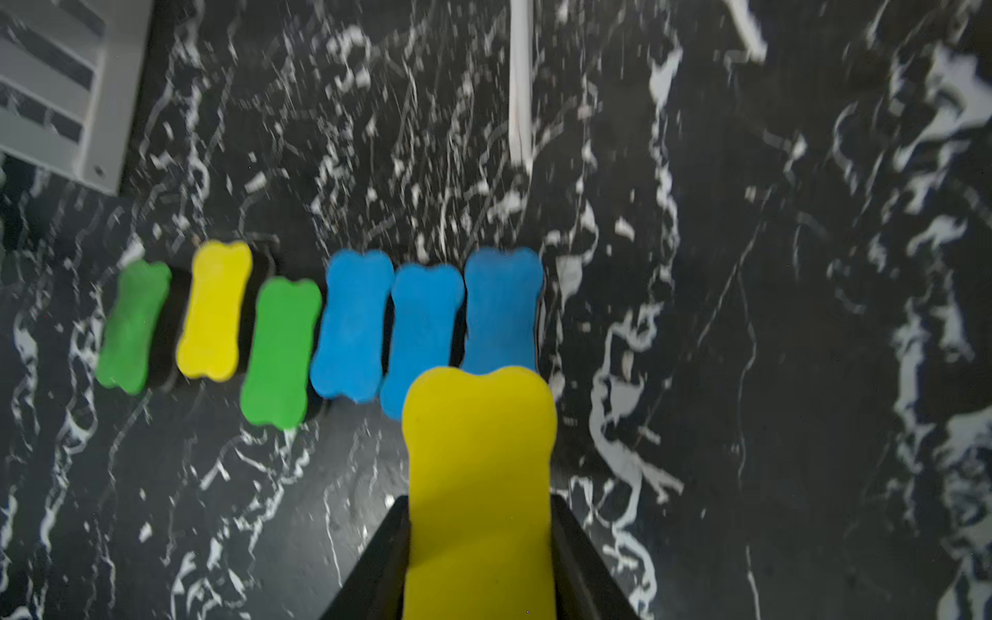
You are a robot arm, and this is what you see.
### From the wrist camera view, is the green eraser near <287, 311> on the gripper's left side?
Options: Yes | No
Yes

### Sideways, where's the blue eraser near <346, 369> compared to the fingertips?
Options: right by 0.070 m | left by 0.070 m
left by 0.070 m

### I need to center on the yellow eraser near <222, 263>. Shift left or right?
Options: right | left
left

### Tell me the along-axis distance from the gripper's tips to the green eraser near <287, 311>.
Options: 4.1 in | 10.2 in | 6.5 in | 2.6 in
4.1 in

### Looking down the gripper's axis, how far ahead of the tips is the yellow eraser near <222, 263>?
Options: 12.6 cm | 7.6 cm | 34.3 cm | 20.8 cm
12.6 cm

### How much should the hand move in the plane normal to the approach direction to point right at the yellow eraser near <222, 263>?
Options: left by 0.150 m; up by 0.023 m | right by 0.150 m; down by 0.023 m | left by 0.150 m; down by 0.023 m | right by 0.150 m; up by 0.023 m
left by 0.150 m; up by 0.023 m

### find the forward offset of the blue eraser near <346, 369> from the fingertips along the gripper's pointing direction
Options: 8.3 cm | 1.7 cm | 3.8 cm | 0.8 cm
8.3 cm

